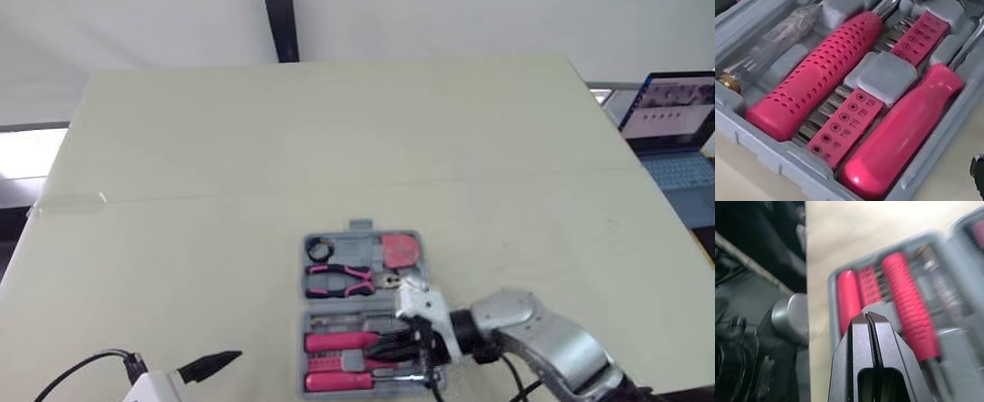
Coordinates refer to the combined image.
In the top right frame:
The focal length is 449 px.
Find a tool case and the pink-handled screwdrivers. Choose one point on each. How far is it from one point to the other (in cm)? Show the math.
Tool case: pixel (766, 143), depth: about 19.4 cm
Pink-handled screwdrivers: pixel (820, 73), depth: about 22.5 cm
Gap in the image plane: about 4.3 cm
Depth gap = 22.5 - 19.4 = 3.1 cm
Distance = sqrt(gap in the image plane^2 + depth gap^2) = sqrt(4.3^2 + 3.1^2) = 5.3 cm
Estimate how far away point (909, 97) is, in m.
0.218
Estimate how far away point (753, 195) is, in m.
0.202
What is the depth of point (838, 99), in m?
0.226
